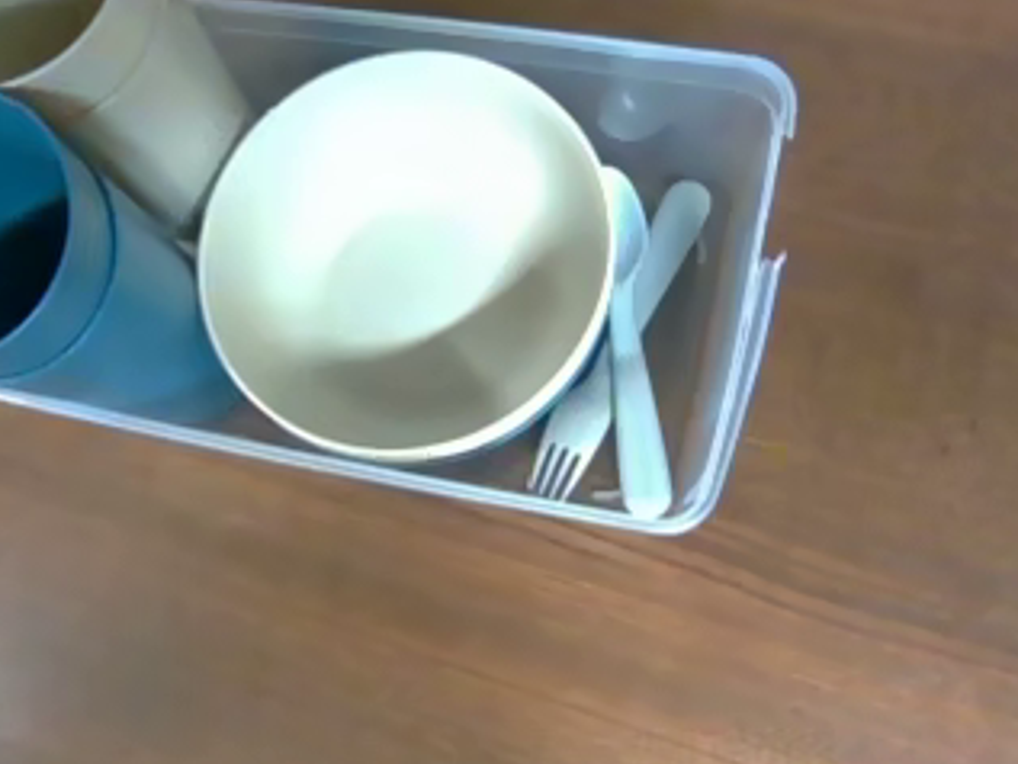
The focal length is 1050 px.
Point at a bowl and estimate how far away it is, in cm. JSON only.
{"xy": [403, 239], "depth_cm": 49.1}
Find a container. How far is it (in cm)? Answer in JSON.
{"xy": [688, 113], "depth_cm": 43.5}
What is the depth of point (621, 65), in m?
0.415
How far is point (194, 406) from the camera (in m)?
0.464
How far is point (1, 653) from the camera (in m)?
0.524
